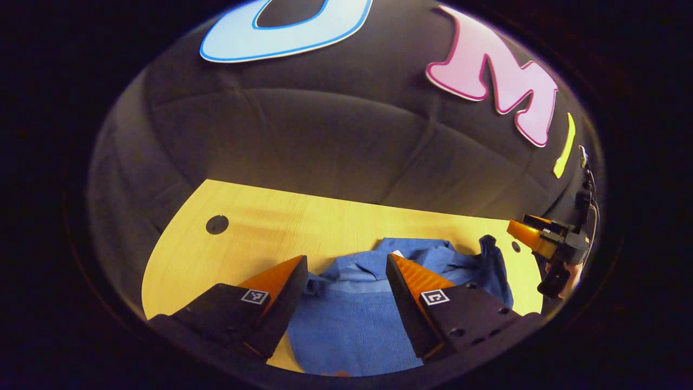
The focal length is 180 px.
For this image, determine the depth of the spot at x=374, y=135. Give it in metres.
About 0.248m.
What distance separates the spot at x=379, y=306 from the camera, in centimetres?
Looks like 22.2cm.
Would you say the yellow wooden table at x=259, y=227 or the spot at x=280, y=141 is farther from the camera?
The yellow wooden table at x=259, y=227, it's more distant.
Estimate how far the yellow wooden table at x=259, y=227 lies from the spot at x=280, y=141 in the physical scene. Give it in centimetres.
About 20.1cm.
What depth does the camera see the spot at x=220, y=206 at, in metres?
Close to 0.342m.
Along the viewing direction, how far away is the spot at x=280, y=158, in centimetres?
About 29.7cm.
